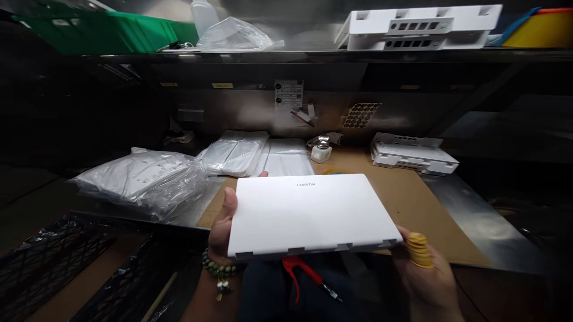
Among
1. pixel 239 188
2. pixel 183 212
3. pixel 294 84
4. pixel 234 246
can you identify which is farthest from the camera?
pixel 294 84

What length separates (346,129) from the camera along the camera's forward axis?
1.928 feet

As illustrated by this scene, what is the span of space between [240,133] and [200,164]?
1.085 feet

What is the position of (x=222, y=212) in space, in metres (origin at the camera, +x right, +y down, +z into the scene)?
(-0.083, 0.090, 0.190)

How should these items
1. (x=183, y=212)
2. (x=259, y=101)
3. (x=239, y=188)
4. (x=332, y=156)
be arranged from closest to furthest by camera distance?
1. (x=239, y=188)
2. (x=183, y=212)
3. (x=332, y=156)
4. (x=259, y=101)

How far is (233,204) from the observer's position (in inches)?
7.72

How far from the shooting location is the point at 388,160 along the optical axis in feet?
1.62

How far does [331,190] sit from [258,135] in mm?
513

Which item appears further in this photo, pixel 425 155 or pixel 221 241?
pixel 425 155

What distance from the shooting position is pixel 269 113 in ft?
2.10

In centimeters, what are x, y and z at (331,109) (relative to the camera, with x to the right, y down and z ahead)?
(17.9, -26.5, 53.4)

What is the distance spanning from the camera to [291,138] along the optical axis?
25.87 inches

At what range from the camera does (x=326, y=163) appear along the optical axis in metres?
0.54

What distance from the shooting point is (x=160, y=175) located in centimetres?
33.8

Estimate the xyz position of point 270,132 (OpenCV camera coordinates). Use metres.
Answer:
(-0.067, -0.185, 0.666)

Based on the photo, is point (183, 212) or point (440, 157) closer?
point (183, 212)

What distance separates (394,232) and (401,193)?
19.34 inches

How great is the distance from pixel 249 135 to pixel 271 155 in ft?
0.62

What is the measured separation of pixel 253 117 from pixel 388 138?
23.14 inches

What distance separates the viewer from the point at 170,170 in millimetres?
354

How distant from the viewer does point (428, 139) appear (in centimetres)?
52.8

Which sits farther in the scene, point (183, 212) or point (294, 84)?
point (294, 84)

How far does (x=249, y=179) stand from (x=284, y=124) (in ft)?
1.60
